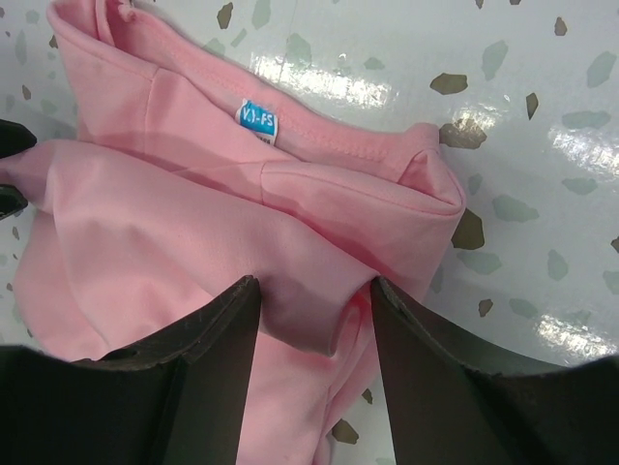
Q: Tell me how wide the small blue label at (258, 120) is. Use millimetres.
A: ~13 mm
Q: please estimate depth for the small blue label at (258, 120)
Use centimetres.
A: ~18.9 cm
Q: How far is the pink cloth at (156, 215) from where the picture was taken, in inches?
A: ~6.6 in
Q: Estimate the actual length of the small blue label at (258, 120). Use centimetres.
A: ~2.2 cm
